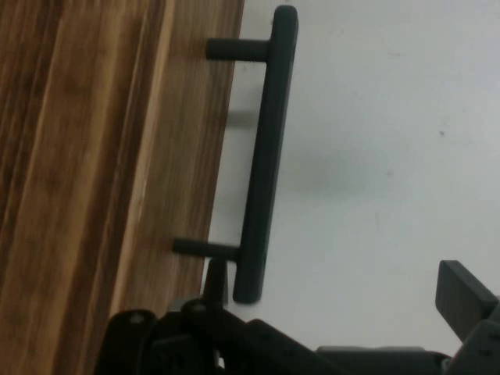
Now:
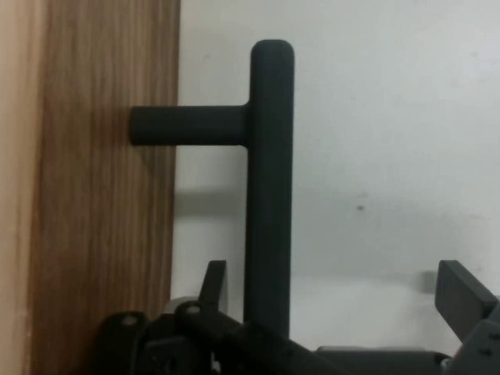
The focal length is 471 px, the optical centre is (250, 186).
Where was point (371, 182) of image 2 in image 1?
[451, 118]
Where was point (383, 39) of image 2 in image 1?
[467, 27]
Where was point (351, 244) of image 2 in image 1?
[434, 156]
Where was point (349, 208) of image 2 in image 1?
[435, 133]
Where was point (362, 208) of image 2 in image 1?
[444, 134]
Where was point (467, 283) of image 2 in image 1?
on the gripper
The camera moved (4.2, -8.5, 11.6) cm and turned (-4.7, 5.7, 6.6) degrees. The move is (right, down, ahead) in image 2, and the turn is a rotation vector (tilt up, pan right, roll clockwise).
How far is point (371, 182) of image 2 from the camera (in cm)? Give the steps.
In image 1: (451, 118)
Lens distortion: small
Without the rotation = (451, 118) rotated by (4.7, -5.7, -6.6) degrees = (390, 61)
Parallax in y = 61 - 182 = -121 px
Pixels from centre = 61 - 186 = -125 px
Depth = (focal length * move down - pixels from centre * move ahead) / parallax = (471 * (-8.5) - (-125) * 11.6) / (-121) = (-4003.5 - (-1450)) / (-121) = -2553.5 / (-121) = 21.1 cm
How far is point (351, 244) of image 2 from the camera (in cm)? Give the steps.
In image 1: (434, 156)
Lens distortion: small
Without the rotation = (434, 156) rotated by (4.7, -5.7, -6.6) degrees = (377, 101)
Parallax in y = 101 - 244 = -143 px
Pixels from centre = 101 - 186 = -85 px
Depth = (focal length * move down - pixels from centre * move ahead) / parallax = (471 * (-8.5) - (-85) * 11.6) / (-143) = (-4003.5 - (-986)) / (-143) = -3017.5 / (-143) = 21.1 cm
